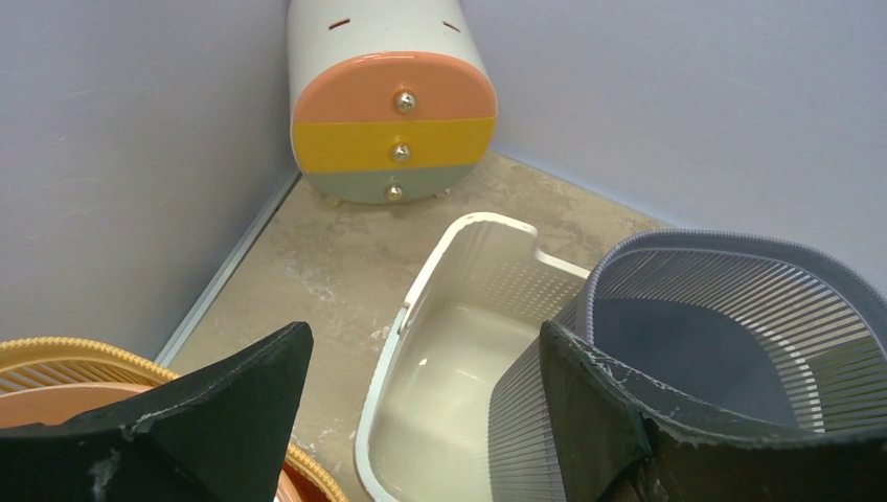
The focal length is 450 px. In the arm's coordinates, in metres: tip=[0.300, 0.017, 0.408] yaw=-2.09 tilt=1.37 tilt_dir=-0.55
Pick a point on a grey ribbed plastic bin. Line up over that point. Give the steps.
Grey ribbed plastic bin: at (728, 313)
Spot straight below the gripper: (371, 457)
Gap right in the image ≈ 0.296 m
Gap up in the image ≈ 0.103 m
Image right, in the arm's axes = (cos(yaw), sin(yaw)) = (cos(-2.09), sin(-2.09)) = (-0.496, -0.868)
Image up, in the arm's axes = (-sin(yaw), cos(yaw)) = (0.868, -0.496)
Move = gap right × image right + gap up × image up = 0.296 × (-0.496, -0.868) + 0.103 × (0.868, -0.496) = (-0.057, -0.308) m
New position = tip + move = (0.300, 0.017) + (-0.057, -0.308) = (0.243, -0.291) m
Length of the move = √((-0.057)² + (-0.308)²) = 0.313 m
Lined up before moving (within 0.02 m)? 0.313 ≥ 0.02, so no
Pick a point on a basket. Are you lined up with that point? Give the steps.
Basket: at (44, 361)
Spot straight below the gripper: (371, 457)
Gap right in the image ≈ -0.170 m
Gap up in the image ≈ 0.009 m
Image right, in the arm's axes = (cos(yaw), sin(yaw)) = (cos(-2.09), sin(-2.09)) = (-0.496, -0.868)
Image up, in the arm's axes = (-sin(yaw), cos(yaw)) = (0.868, -0.496)
Move = gap right × image right + gap up × image up = -0.170 × (-0.496, -0.868) + 0.009 × (0.868, -0.496) = (0.092, 0.143) m
New position = tip + move = (0.300, 0.017) + (0.092, 0.143) = (0.392, 0.160) m
Length of the move = √(0.092² + 0.143²) = 0.170 m
Lined up (within 0.02 m)? 0.170 ≥ 0.02, so no
